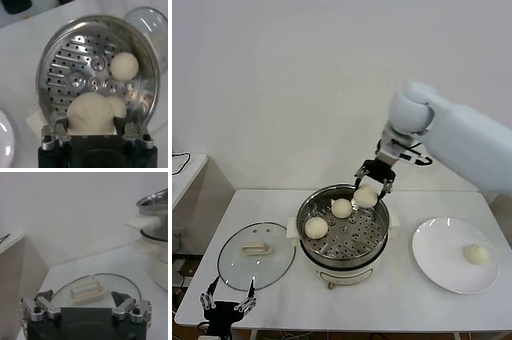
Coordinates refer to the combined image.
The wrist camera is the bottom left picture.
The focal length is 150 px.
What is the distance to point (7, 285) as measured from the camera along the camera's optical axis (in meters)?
0.837

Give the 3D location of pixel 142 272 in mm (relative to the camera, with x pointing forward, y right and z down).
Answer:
(494, 189, 54)

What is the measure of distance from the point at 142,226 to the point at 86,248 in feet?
1.453

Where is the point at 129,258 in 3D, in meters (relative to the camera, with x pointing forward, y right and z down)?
(0.598, 0.177, 0.012)

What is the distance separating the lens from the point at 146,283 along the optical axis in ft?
1.457

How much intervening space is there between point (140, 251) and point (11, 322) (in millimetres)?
952

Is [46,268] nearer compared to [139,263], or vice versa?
[139,263]

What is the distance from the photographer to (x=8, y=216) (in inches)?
27.43

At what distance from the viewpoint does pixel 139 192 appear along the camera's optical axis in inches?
24.94

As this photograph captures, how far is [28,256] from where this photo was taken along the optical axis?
30.26 inches

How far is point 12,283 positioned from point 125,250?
2.080 feet

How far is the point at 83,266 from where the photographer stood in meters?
0.654

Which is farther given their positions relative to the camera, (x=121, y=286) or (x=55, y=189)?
(x=55, y=189)

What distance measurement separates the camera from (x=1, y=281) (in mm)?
830

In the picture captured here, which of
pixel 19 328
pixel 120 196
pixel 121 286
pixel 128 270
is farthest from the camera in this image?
pixel 19 328

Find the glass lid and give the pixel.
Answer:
[94, 291]

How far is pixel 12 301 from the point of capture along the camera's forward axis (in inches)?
34.60

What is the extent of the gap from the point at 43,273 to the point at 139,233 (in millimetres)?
524
